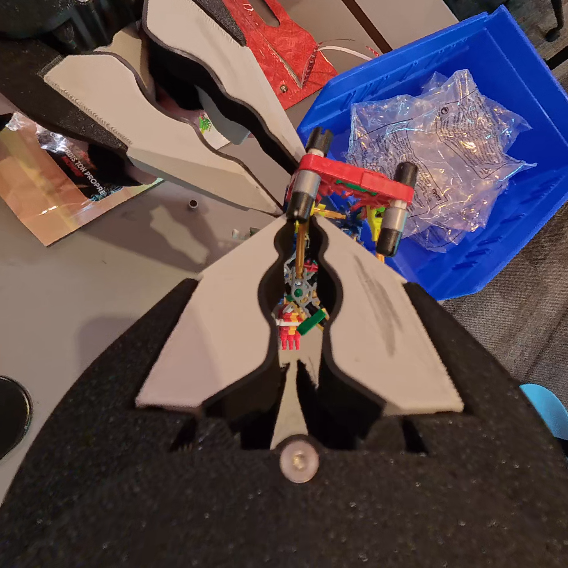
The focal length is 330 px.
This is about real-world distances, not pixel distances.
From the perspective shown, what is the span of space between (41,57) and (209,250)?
0.20 meters

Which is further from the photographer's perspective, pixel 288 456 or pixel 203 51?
pixel 203 51

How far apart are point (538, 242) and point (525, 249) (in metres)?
0.10

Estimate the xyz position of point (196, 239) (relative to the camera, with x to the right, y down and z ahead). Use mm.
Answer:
(-80, -43, 311)

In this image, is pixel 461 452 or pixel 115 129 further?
pixel 115 129

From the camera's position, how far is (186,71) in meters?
0.14

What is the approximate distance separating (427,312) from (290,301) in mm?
107

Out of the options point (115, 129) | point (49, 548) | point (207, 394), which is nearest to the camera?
point (49, 548)

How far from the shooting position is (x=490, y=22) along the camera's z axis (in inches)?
13.49

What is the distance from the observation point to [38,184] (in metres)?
0.27

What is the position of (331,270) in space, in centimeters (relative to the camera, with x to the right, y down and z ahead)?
(1.5, -0.5, 9.9)

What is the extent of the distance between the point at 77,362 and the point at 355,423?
26.7 cm

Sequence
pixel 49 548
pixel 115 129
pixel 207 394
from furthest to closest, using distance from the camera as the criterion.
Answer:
1. pixel 115 129
2. pixel 207 394
3. pixel 49 548

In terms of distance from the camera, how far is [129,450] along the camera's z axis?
6.1 cm

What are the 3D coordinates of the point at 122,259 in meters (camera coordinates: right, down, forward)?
(-0.137, -0.023, 0.292)

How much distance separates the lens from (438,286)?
30.9 centimetres

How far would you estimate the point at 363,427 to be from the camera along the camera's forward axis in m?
0.07

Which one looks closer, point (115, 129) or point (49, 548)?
point (49, 548)

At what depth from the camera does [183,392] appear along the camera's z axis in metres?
0.07

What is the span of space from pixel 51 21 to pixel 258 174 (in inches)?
8.97

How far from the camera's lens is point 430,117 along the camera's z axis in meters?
0.33

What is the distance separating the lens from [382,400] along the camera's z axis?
6.6cm

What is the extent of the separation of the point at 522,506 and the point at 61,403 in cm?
8.1
